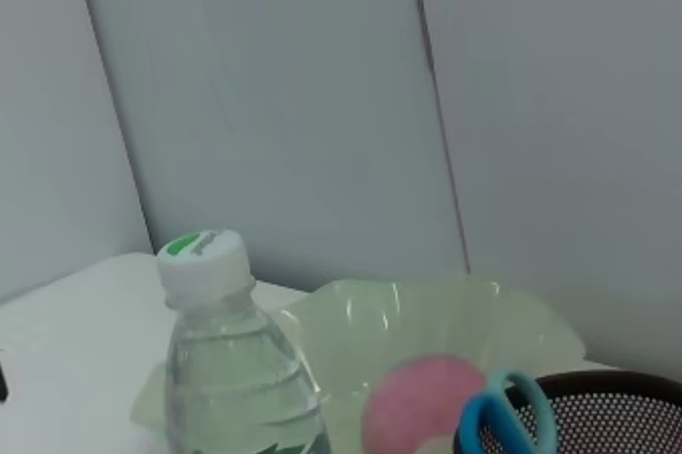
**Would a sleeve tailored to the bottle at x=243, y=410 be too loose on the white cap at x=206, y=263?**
yes

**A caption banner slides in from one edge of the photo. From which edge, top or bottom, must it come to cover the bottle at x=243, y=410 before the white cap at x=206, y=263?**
bottom

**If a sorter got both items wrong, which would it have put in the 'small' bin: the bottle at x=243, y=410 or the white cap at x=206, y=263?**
the bottle

